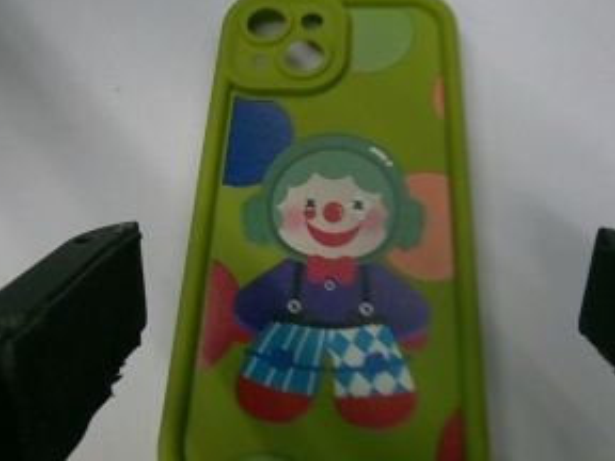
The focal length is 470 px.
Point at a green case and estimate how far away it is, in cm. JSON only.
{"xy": [327, 359], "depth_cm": 11.1}
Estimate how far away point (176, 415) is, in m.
0.108
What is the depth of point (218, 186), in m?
0.131
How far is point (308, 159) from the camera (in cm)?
13.2
